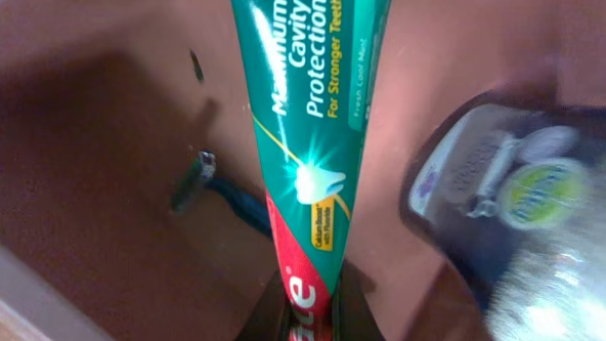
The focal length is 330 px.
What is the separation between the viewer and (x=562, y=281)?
0.268 feet

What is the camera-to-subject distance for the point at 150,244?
0.162 m

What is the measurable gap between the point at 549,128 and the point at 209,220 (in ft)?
0.517

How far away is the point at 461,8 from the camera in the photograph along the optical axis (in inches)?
6.33

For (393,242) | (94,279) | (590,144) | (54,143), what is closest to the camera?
(590,144)

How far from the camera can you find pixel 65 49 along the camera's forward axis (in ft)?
0.422

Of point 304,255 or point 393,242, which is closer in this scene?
point 304,255

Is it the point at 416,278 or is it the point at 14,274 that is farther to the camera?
the point at 416,278

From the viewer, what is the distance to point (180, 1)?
155mm

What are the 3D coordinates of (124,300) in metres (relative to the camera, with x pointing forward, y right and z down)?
(0.124, -0.067, 0.049)

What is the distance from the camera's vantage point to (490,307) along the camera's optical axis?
98 mm

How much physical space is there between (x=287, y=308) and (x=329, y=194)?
27 mm

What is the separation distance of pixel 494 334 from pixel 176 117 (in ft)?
0.520

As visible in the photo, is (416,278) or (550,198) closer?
(550,198)

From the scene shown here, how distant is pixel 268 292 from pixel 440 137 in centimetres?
13.1

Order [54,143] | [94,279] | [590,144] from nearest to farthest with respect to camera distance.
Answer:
[590,144] → [94,279] → [54,143]

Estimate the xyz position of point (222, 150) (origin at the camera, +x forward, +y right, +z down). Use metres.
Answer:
(0.174, -0.042, -0.011)

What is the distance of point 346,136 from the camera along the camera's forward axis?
0.067m

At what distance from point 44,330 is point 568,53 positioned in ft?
0.813

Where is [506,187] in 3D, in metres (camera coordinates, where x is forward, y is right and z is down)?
(0.107, 0.065, 0.006)

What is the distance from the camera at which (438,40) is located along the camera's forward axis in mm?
165

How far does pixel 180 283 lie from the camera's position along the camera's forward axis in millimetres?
161
